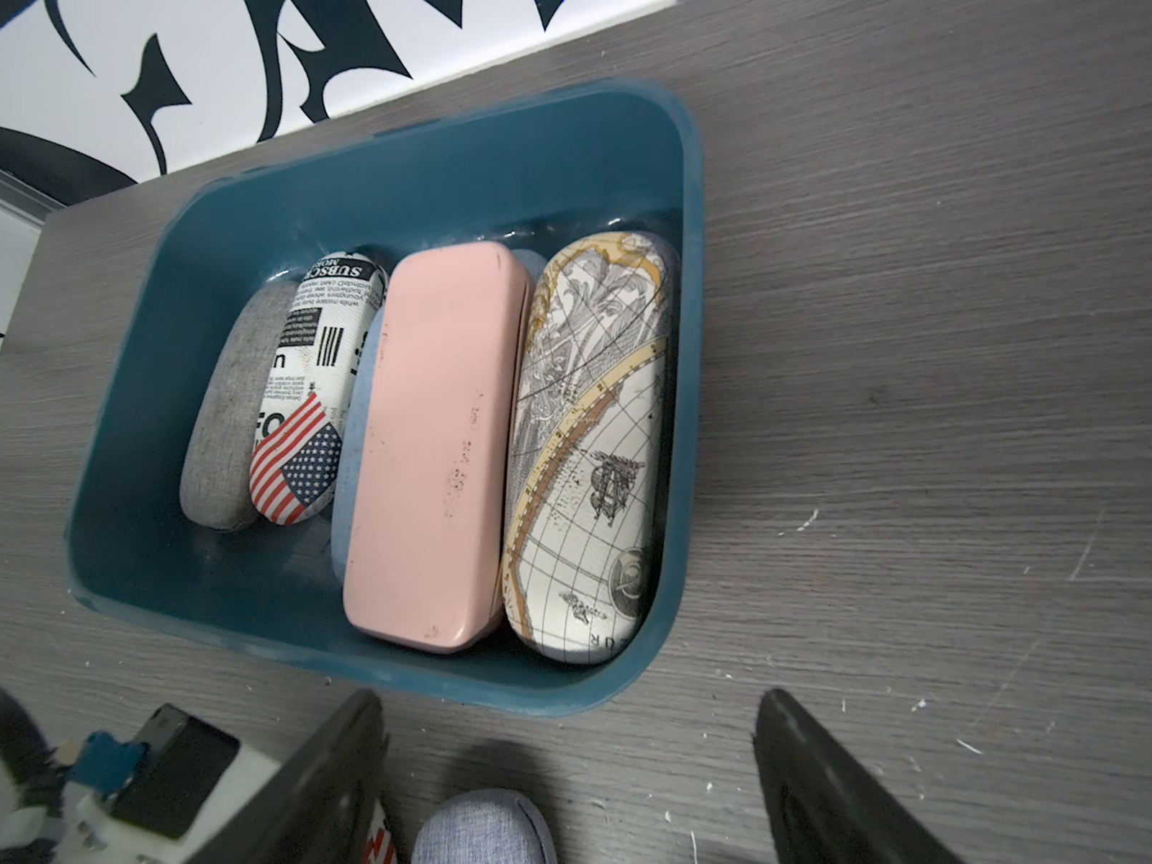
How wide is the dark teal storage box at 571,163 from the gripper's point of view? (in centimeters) 24.8
